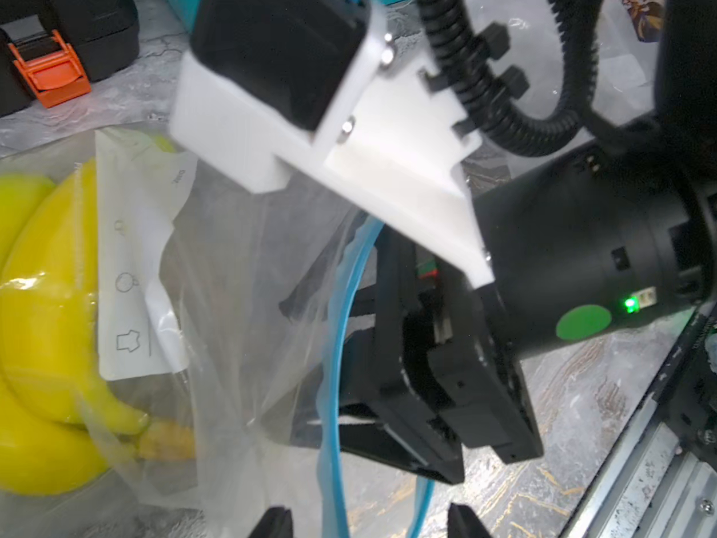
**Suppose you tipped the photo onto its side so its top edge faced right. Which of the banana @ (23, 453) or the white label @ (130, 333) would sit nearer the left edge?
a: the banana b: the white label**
a

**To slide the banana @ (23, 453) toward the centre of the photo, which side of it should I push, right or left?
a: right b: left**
b

